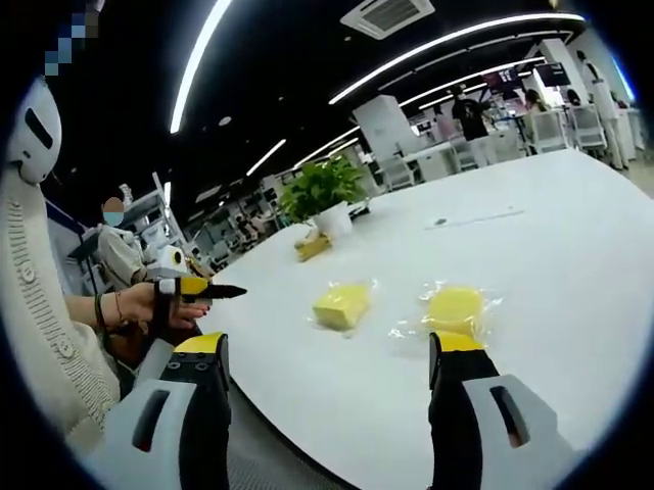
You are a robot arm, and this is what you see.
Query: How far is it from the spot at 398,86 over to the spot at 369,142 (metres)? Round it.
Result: 1.99 m
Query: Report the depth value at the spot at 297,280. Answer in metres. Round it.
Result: 0.67 m
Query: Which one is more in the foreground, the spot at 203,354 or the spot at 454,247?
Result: The spot at 203,354
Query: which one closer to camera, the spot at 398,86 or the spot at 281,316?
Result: The spot at 281,316
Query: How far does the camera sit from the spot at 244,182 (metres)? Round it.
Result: 5.34 m
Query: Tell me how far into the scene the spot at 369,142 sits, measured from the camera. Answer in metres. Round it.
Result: 4.96 m
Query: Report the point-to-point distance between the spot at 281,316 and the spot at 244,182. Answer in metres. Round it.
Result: 5.58 m
